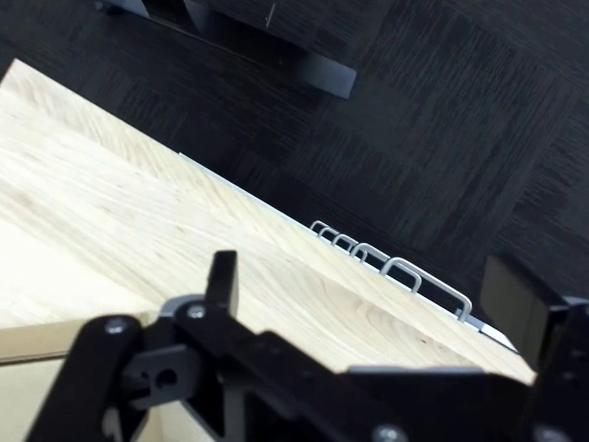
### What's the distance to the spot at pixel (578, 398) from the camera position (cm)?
about 8 cm

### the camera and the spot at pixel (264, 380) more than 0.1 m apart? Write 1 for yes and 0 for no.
0

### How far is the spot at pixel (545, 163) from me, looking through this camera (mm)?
about 1317 mm

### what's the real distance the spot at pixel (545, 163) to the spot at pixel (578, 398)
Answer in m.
about 1.41 m

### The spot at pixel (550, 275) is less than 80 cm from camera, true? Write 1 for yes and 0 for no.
0

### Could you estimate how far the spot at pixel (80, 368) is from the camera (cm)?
about 9 cm

